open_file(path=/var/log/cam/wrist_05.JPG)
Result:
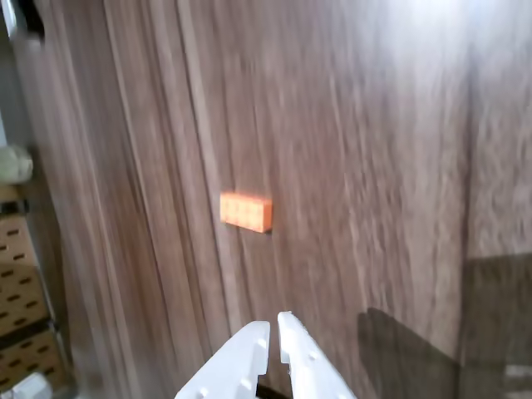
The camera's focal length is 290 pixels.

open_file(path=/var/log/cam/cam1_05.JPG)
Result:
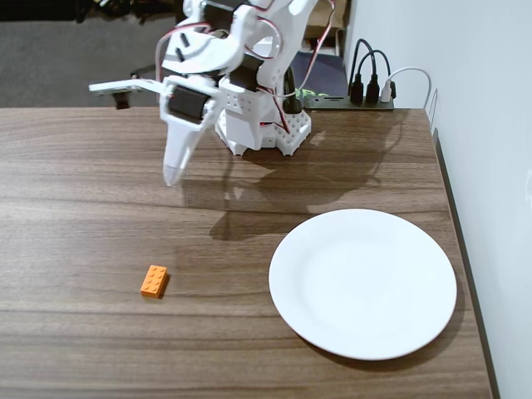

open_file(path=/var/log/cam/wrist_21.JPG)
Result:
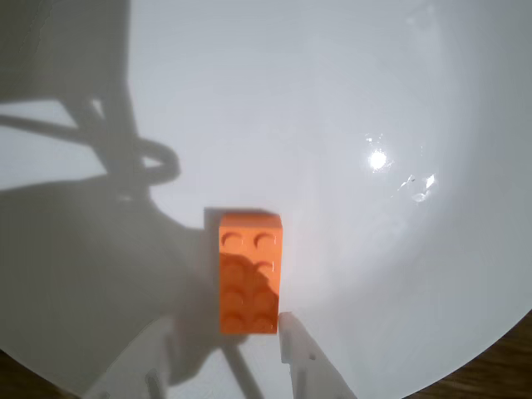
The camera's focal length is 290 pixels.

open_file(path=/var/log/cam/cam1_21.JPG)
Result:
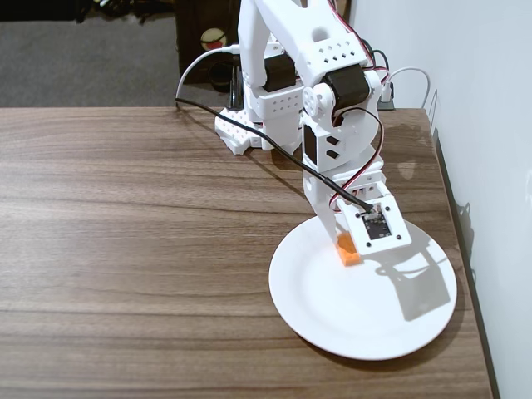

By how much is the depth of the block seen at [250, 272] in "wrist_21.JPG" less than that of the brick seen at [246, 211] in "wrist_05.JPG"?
0.079 m

